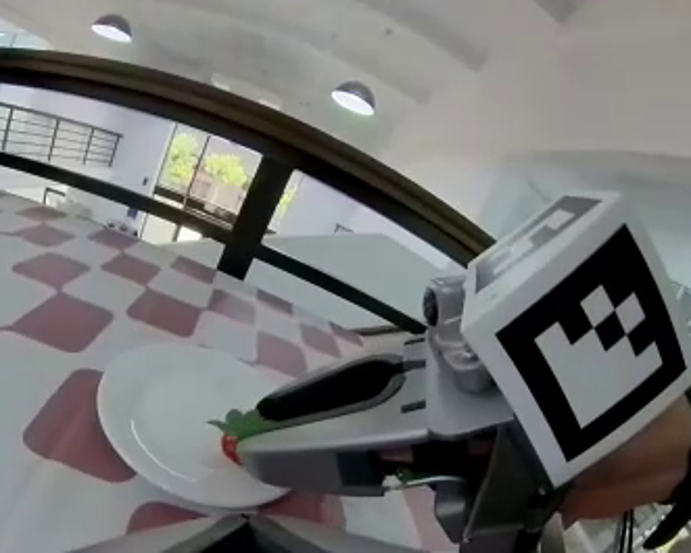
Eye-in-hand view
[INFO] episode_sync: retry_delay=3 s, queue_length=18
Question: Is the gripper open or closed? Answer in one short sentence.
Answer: The gripper looks nearly closed, with something red and green at its tips.

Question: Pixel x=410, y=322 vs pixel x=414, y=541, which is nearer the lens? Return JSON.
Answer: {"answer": "pixel x=414, y=541"}

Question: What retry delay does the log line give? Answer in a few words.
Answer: 3 seconds

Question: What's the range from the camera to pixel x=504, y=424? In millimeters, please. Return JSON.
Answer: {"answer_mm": 87}

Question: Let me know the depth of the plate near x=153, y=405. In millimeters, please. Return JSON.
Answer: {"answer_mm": 161}

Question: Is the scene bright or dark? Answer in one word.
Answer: Bright

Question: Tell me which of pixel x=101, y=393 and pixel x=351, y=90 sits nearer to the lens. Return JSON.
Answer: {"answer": "pixel x=101, y=393"}

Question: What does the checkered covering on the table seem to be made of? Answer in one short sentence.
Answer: It seems to be made of cloth or a similar soft sheet material.

